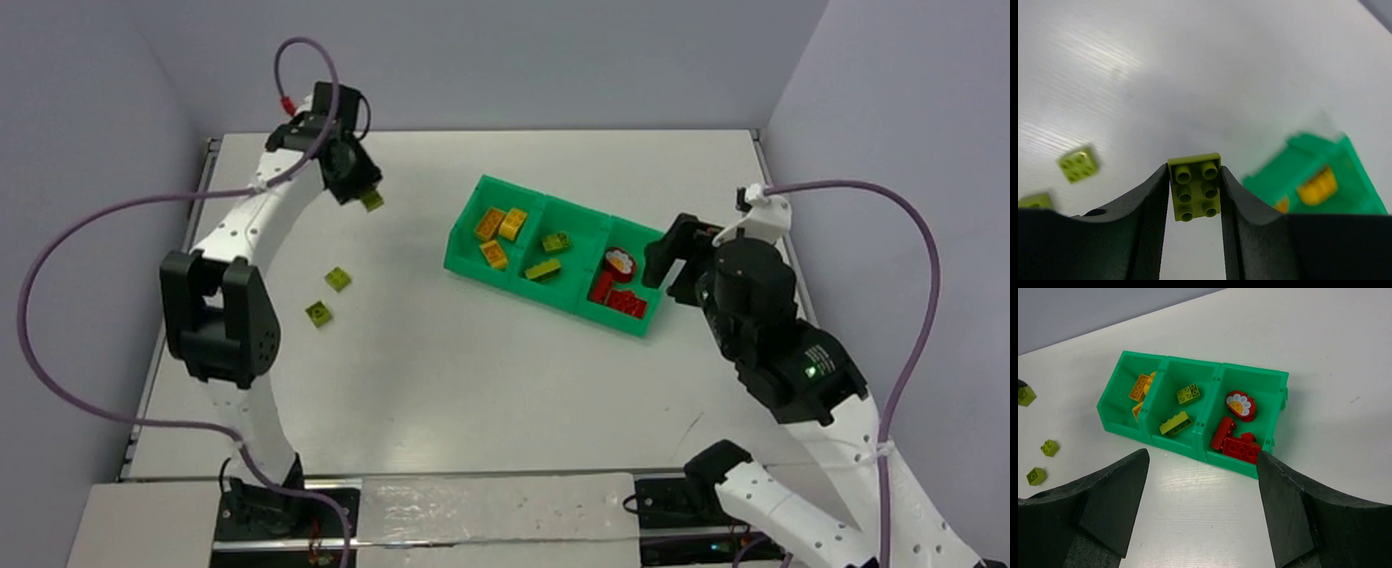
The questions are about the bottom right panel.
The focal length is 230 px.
Q1. You're trying to reach the green tray seen at (1182, 448). Move left or right?
A1. left

Q2. how far till the fingertips are even with the green tray seen at (1182, 448)
Give it in cm. Just the number.
A2. 16.2

